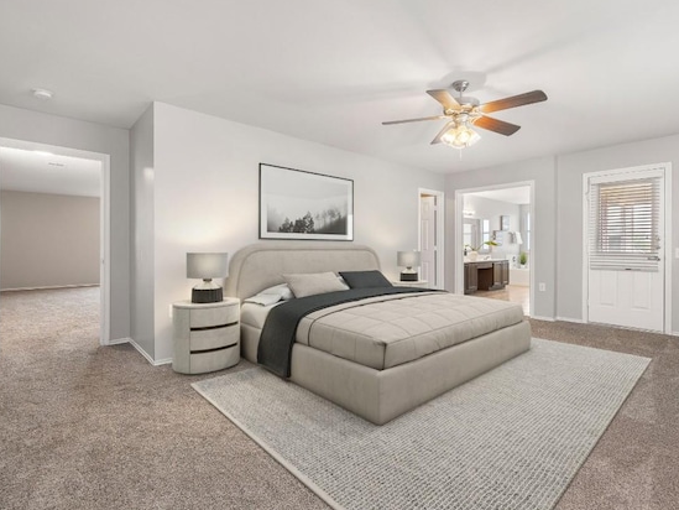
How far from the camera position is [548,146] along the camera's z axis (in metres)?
4.96

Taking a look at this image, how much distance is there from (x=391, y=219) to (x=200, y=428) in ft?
14.2

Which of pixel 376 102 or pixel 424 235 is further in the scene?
pixel 424 235

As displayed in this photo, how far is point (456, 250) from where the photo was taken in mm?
6779

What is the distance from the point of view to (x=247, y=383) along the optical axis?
2.94 m

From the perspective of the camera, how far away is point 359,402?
7.50 ft

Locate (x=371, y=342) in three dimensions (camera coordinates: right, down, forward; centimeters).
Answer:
(21, 56, 231)

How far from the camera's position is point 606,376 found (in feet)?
9.84

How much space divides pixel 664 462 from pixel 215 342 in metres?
3.08

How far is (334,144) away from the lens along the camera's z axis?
4.94 m

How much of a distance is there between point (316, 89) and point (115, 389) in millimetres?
2984

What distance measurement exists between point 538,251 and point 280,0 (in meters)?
5.09

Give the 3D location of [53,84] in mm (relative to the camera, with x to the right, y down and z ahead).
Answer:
(-2473, -1472, 3195)

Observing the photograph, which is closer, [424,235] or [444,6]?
[444,6]

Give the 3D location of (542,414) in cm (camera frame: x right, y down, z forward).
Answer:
(132, 104, 235)

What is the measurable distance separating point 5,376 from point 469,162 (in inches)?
246

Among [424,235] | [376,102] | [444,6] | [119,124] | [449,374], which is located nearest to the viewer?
[444,6]

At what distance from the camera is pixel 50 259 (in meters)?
9.52

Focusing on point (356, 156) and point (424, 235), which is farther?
point (424, 235)

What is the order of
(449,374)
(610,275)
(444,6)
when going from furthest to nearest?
(610,275) > (449,374) > (444,6)

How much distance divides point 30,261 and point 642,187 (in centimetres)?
1264

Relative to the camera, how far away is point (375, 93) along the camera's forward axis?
10.9 feet

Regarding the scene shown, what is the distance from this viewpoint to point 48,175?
7.35m
